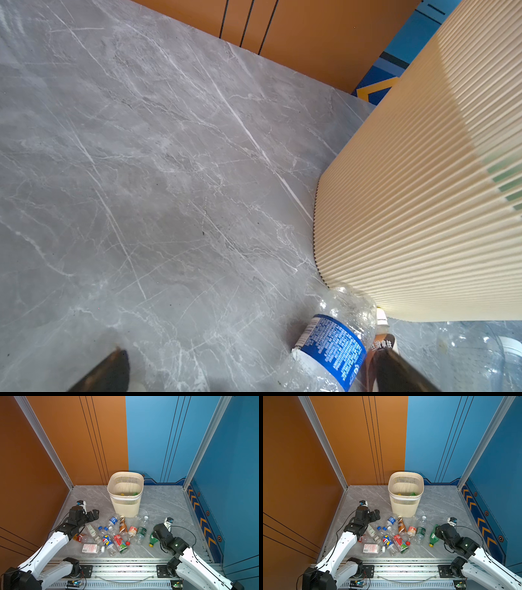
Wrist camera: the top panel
Left or right: which way must the jaws travel to line up with the blue-labelled bottle at (330, 350)? -> That's right.
Depth reading at the blue-labelled bottle at (330, 350) in centimetres? -> Somewhere near 22.8 centimeters.
